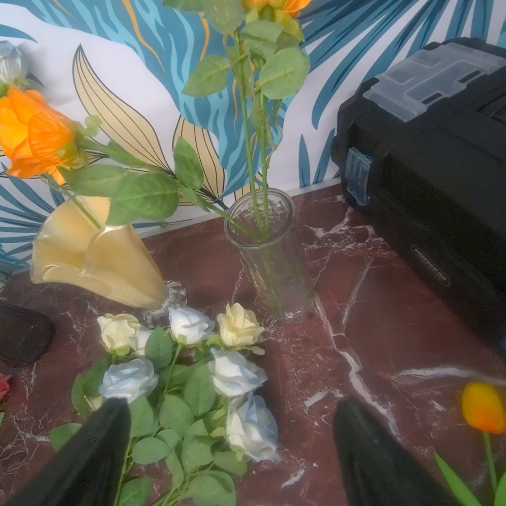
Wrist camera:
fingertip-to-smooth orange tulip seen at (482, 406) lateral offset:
26.0 cm to the right
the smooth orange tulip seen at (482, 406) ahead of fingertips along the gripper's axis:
13.4 cm
